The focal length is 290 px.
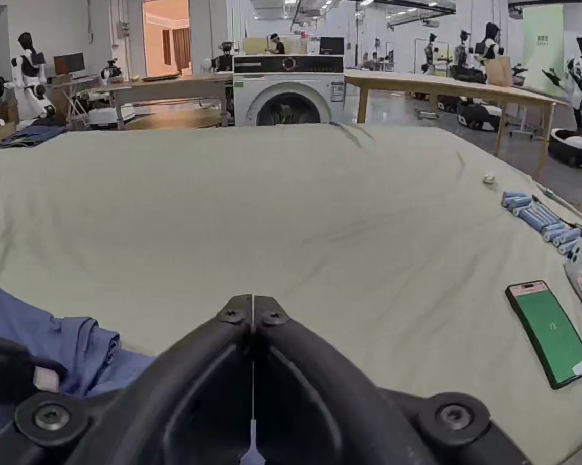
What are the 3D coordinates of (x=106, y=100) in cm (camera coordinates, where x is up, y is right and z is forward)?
(172.7, -252.9, 313.5)

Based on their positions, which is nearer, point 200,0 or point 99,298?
point 99,298

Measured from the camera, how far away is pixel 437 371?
0.251 metres

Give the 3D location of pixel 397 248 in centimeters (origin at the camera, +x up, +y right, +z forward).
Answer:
(-2.8, 15.7, 42.0)

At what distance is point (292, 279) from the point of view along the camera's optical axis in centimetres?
36.4

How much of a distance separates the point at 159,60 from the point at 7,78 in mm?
3706

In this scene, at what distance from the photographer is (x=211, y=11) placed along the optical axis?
4.645 m

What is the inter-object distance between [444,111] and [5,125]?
6.514m

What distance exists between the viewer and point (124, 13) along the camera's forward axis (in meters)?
4.211

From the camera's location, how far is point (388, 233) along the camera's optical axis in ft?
1.478

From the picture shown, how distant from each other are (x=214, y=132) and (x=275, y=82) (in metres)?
0.557

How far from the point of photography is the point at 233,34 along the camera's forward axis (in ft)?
17.861

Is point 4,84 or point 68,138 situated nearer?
point 68,138

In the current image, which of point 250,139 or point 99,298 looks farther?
point 250,139

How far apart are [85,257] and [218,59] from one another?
8.915 feet

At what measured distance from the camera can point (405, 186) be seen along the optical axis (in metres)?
0.597

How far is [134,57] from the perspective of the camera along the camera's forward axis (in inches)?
194.62

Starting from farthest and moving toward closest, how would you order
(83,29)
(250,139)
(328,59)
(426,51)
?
(426,51)
(83,29)
(328,59)
(250,139)

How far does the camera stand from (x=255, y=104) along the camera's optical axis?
1.389 meters

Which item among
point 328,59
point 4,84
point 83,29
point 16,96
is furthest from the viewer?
point 83,29

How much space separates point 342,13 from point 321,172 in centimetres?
777.0

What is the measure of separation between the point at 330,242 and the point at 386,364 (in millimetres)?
206

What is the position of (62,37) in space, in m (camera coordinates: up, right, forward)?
(3.519, -4.307, 3.396)
